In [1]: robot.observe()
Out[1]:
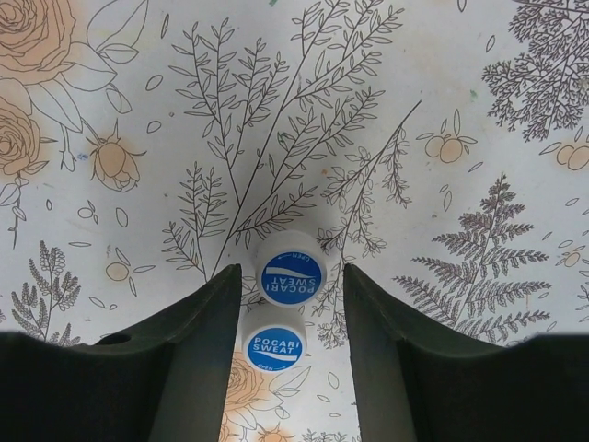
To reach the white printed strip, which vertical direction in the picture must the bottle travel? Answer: down
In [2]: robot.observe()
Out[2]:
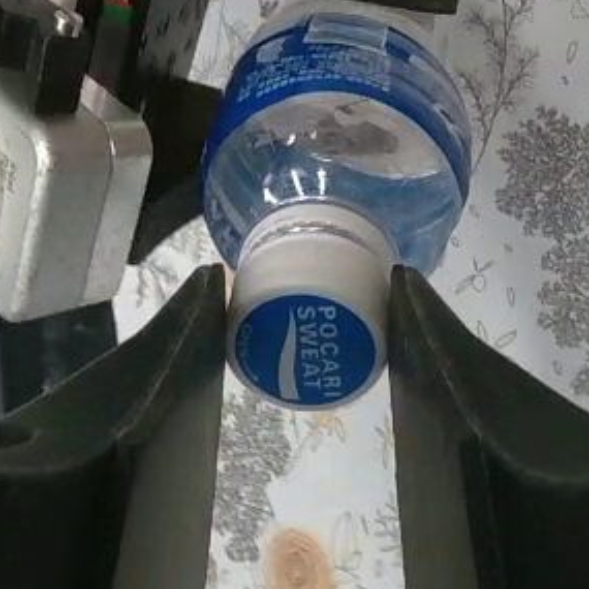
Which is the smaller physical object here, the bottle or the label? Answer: the label
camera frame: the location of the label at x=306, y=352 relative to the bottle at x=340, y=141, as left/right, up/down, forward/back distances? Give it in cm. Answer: left by 0.6 cm, down by 3.7 cm, back by 2.9 cm
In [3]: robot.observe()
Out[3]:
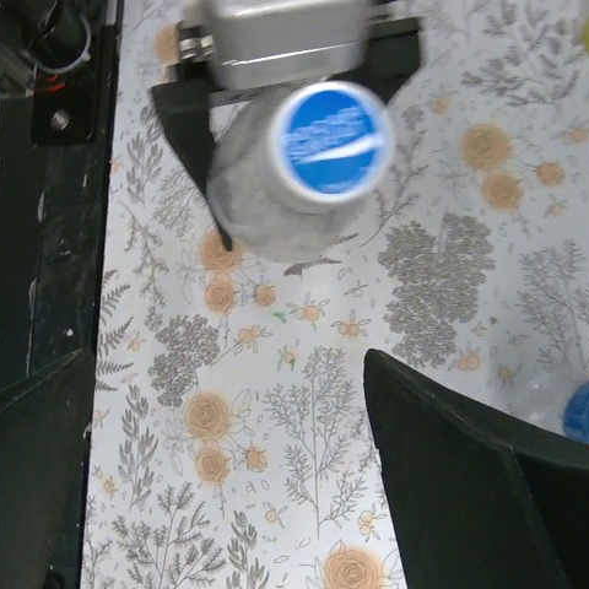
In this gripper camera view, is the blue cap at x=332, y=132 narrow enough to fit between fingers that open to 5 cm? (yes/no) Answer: yes
